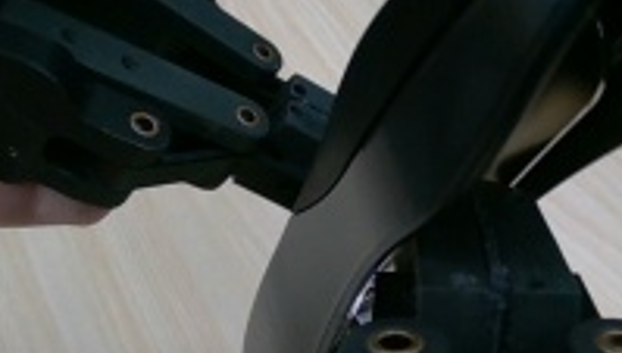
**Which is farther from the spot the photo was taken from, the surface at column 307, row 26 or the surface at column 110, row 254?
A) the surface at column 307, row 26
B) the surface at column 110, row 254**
A

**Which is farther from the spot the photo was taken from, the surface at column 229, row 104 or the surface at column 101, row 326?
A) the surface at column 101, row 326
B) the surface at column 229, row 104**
A

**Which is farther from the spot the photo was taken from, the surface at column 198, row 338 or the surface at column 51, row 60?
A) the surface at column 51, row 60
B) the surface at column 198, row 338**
B

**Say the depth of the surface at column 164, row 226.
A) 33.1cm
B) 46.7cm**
A

